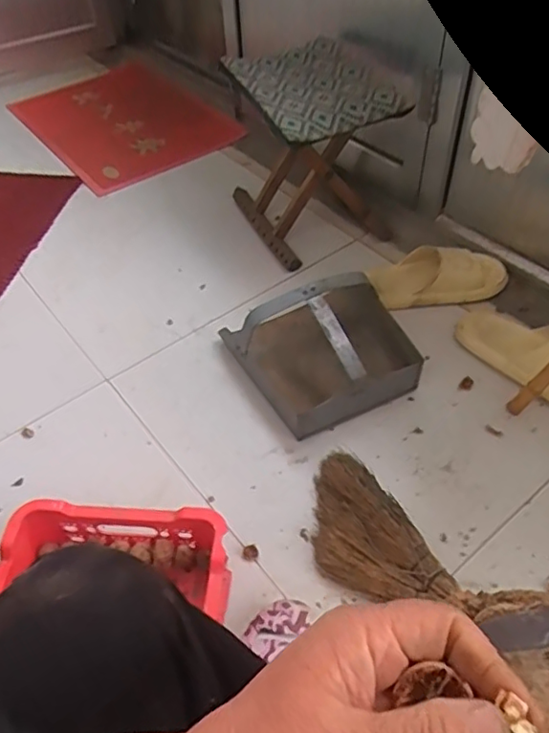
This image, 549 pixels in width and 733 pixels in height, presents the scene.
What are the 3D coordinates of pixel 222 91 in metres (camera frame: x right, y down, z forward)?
(-0.149, -0.787, 1.661)

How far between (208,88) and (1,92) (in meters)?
0.601

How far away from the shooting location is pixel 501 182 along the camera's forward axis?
3.542ft

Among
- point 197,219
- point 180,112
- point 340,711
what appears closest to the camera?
point 340,711

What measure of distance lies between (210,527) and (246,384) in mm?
354

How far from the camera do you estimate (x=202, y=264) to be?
4.011 feet

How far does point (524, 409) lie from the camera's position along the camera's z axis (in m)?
0.926

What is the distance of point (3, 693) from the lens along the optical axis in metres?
0.254

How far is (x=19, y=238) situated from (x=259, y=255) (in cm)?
52.3

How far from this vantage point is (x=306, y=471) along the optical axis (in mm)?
878

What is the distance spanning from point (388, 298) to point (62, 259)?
672 mm

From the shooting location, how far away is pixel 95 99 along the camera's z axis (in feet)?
5.837

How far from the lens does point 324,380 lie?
3.264 feet

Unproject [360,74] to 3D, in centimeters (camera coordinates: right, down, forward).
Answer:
(15.9, -54.2, 107.7)

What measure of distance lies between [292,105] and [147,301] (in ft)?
1.450

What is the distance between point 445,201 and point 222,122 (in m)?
0.726

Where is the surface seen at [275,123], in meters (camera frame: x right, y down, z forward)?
(0.002, -0.405, 0.969)

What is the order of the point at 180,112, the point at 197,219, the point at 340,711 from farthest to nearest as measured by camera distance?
the point at 180,112
the point at 197,219
the point at 340,711

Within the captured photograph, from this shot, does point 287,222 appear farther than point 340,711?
Yes

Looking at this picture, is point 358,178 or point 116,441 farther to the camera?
point 358,178

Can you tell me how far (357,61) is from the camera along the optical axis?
112.3 centimetres

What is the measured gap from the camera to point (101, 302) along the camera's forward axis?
3.582 ft

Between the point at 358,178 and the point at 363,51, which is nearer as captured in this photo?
the point at 363,51
